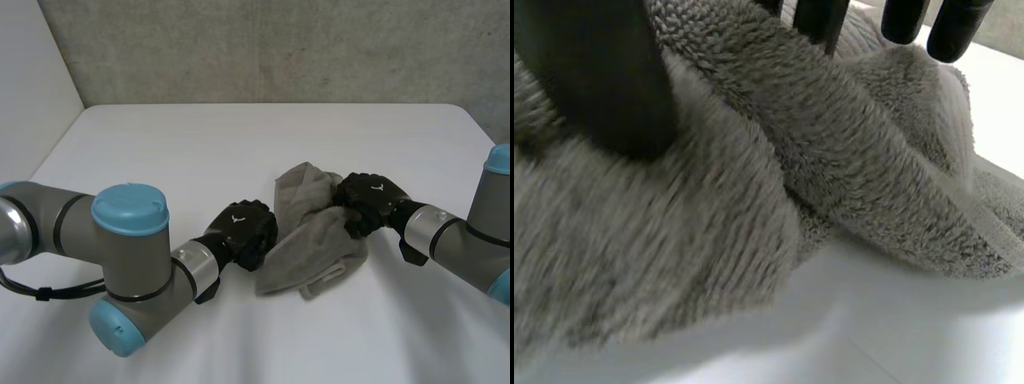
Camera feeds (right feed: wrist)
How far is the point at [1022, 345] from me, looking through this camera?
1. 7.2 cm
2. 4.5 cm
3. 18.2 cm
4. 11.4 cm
3.
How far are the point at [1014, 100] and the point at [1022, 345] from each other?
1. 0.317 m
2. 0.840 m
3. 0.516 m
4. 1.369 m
1.
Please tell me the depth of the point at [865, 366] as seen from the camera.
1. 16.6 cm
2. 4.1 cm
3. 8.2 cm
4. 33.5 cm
1.
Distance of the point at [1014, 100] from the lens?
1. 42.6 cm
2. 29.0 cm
1.
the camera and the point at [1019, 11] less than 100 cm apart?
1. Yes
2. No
1.
